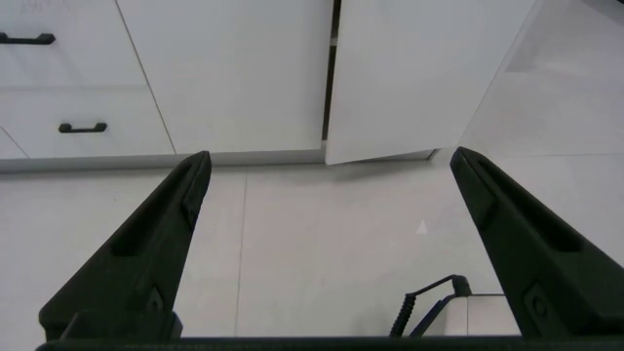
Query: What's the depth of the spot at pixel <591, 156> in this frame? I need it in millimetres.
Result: Roughly 1091 millimetres
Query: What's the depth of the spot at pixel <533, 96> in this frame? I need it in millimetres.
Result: Roughly 1304 millimetres
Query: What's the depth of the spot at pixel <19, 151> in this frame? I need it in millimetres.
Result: Roughly 801 millimetres
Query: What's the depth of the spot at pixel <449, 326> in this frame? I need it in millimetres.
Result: Roughly 466 millimetres
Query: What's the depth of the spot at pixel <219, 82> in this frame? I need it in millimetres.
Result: Roughly 694 millimetres
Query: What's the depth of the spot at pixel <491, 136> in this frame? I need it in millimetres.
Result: Roughly 1132 millimetres
